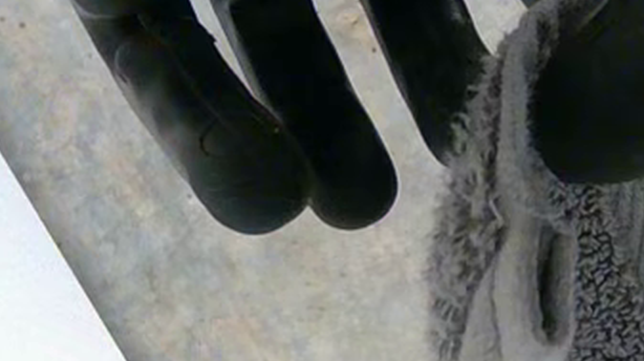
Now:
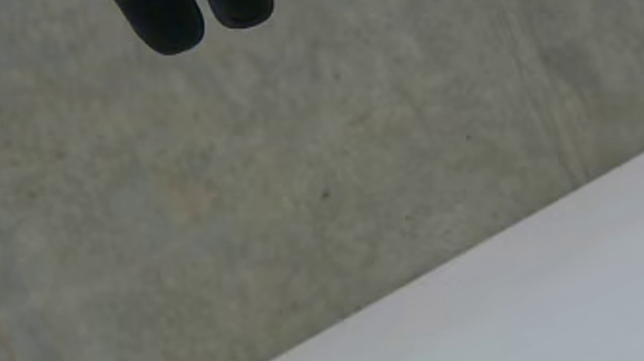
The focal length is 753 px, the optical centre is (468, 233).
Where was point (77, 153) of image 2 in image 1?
[356, 273]
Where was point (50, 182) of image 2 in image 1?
[335, 298]
